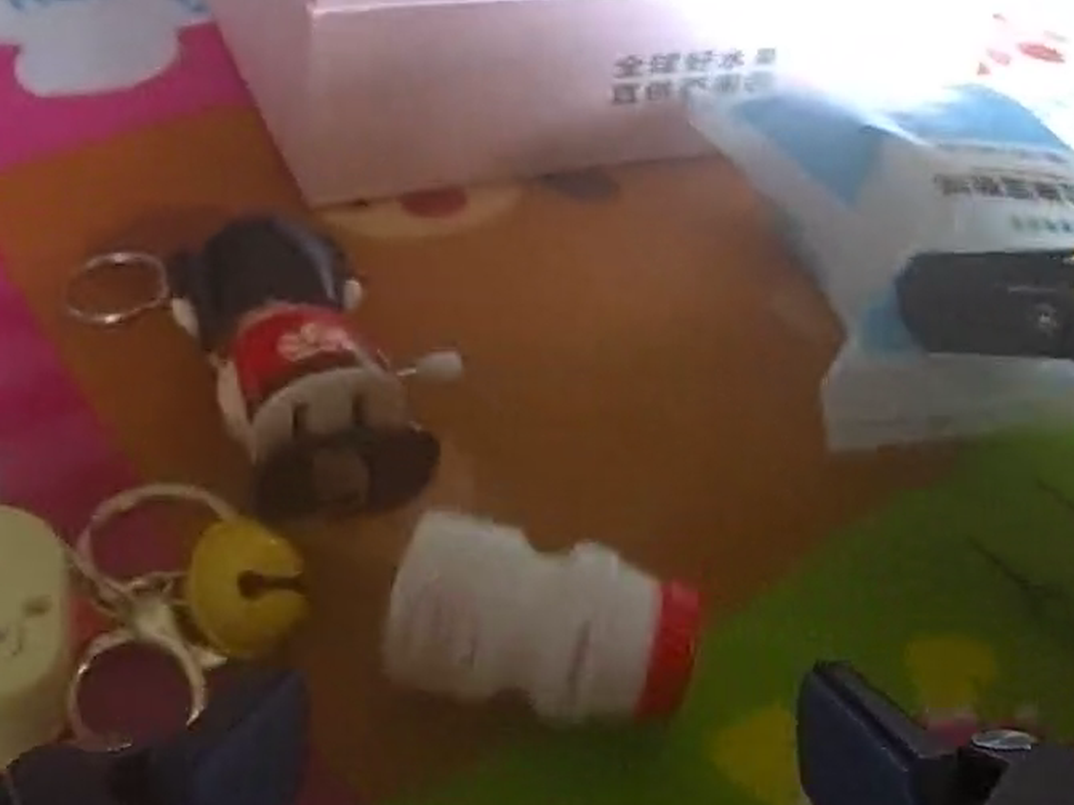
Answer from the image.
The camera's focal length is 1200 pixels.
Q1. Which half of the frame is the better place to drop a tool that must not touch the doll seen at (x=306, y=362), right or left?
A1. right

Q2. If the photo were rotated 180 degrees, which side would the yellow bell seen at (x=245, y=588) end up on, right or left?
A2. right

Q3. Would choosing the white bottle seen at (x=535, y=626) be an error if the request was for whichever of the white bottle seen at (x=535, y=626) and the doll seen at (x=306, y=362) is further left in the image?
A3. yes

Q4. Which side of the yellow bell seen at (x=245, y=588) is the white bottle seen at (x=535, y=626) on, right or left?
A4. right

